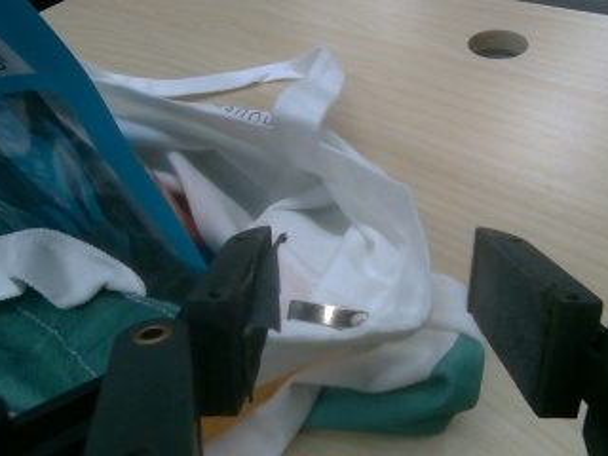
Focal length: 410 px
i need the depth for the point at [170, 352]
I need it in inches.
About 2.5 inches
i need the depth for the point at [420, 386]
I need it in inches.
About 6.0 inches
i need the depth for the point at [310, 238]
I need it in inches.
About 8.9 inches
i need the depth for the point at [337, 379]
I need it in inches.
About 6.1 inches
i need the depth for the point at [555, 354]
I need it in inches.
About 2.7 inches
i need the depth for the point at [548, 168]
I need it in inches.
About 9.8 inches
